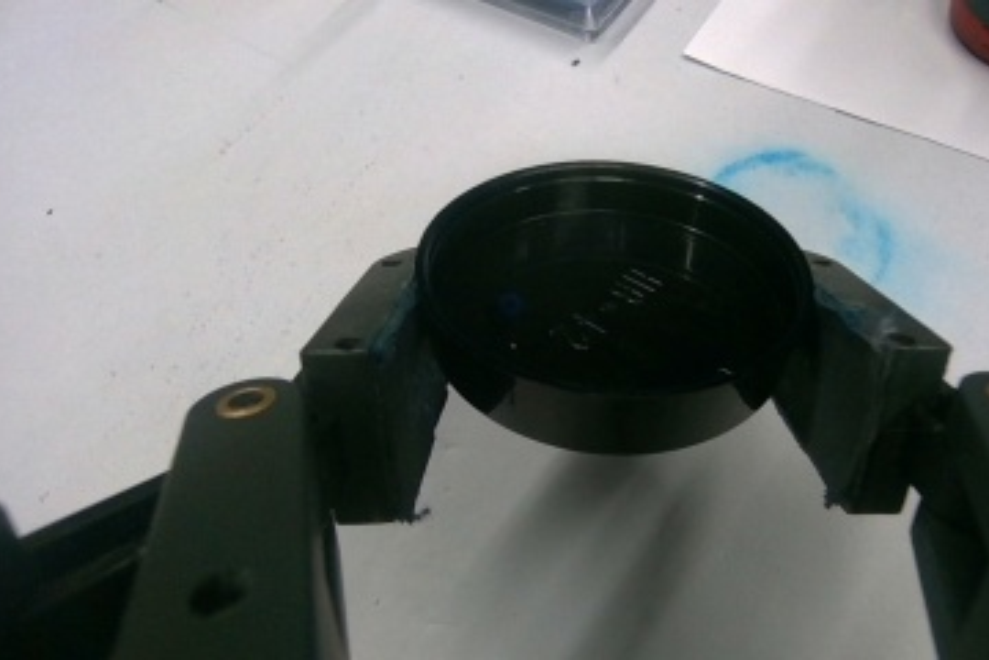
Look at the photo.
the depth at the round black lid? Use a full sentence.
In camera coordinates, the round black lid has a depth of 0.10 m.
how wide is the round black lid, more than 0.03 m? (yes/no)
yes
